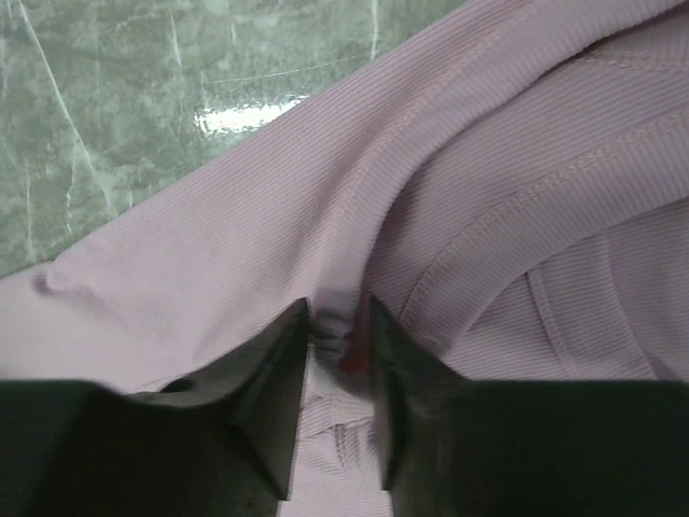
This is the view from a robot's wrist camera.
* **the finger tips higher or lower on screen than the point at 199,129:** lower
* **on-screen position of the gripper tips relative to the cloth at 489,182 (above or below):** below
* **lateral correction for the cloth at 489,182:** right
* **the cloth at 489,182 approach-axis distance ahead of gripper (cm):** 2.3
